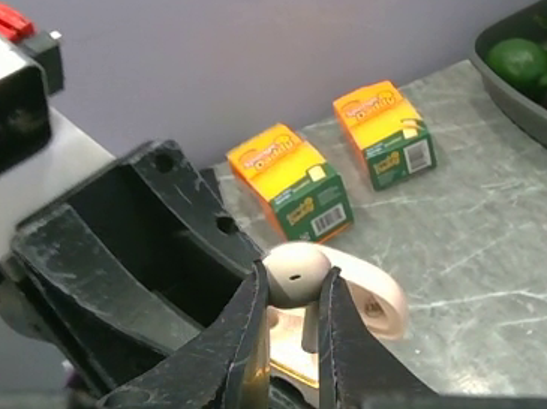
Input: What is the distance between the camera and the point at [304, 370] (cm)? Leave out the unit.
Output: 17.4
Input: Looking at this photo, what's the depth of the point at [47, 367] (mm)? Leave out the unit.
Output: 600
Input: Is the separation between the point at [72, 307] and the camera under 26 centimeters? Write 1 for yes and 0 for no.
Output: 1
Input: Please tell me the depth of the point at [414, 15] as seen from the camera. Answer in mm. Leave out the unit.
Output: 724
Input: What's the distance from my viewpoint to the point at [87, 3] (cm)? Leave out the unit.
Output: 63.4
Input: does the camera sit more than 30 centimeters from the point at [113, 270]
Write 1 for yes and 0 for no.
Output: 0
